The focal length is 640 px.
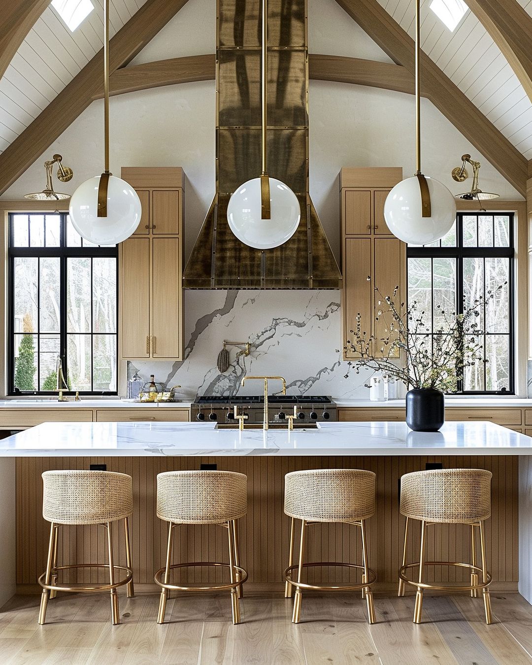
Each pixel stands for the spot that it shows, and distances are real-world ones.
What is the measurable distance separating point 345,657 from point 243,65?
4.25 m

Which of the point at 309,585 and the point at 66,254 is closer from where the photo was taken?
the point at 309,585

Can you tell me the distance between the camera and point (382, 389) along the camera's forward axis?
5.49m

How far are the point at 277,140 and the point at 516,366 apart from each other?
116 inches

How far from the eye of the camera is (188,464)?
354 centimetres

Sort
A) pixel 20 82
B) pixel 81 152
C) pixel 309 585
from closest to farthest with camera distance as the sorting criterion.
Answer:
1. pixel 309 585
2. pixel 20 82
3. pixel 81 152

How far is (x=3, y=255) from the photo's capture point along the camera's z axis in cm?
580

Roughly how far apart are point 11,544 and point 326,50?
15.7ft

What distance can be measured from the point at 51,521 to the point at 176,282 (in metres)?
2.64

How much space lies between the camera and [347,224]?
5473 mm

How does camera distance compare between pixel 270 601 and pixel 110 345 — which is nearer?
pixel 270 601

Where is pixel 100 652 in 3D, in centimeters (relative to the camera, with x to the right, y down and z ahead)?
(-74, 144, 289)

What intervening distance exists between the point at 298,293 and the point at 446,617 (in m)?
3.21

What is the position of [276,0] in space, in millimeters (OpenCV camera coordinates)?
(80, -2647, 5113)

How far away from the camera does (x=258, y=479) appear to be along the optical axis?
354 centimetres

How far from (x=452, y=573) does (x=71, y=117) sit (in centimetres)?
473

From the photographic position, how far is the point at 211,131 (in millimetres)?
5848

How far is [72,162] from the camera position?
579 centimetres

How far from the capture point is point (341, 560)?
3533 millimetres

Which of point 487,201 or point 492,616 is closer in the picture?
point 492,616

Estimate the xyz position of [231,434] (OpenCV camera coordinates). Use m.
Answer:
(-0.19, 0.56, 3.55)

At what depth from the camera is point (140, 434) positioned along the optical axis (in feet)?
11.6

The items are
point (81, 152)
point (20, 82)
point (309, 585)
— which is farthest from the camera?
point (81, 152)
